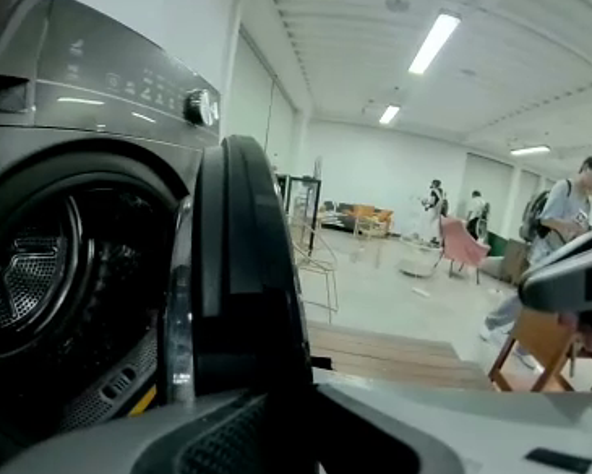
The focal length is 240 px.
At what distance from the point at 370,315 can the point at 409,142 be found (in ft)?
17.109

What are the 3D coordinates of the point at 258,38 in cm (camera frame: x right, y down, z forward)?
(-43.6, -241.4, 256.2)

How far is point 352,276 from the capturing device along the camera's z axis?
9.614ft

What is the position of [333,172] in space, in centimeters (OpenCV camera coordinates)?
(94.2, -163.7, 616.6)

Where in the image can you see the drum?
(36,280)

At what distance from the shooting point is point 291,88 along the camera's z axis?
14.041 ft

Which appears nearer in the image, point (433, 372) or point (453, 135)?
point (433, 372)

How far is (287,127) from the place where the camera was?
16.045ft

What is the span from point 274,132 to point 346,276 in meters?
2.745

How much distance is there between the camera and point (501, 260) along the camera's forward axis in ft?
12.058

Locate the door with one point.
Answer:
(247,273)

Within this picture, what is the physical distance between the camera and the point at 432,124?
5.217 m

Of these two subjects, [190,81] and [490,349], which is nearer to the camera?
[190,81]

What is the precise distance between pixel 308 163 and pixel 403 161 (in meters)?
2.350

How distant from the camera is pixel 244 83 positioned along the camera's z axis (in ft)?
8.544

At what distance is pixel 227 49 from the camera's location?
5.984ft

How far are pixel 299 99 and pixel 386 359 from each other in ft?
16.965

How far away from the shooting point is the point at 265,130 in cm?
359.9

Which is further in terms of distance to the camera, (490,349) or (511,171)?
(511,171)
